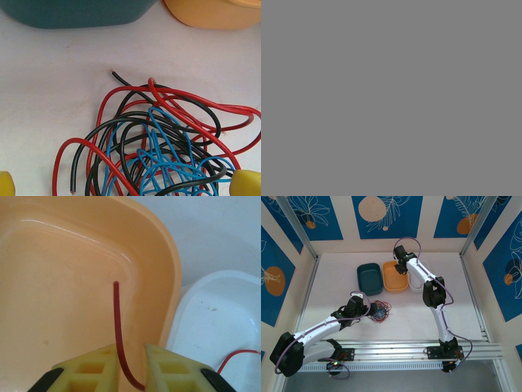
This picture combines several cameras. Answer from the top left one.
30 cm — is the teal bin at pixel 79,3 closer than that to the camera? (yes/no) -> Yes.
Need to know the nearer one: the counter at pixel 13,107 or pixel 218,44. -> The counter at pixel 13,107.
Along the viewing direction, how far away is pixel 74,136? -> 16.5 cm.
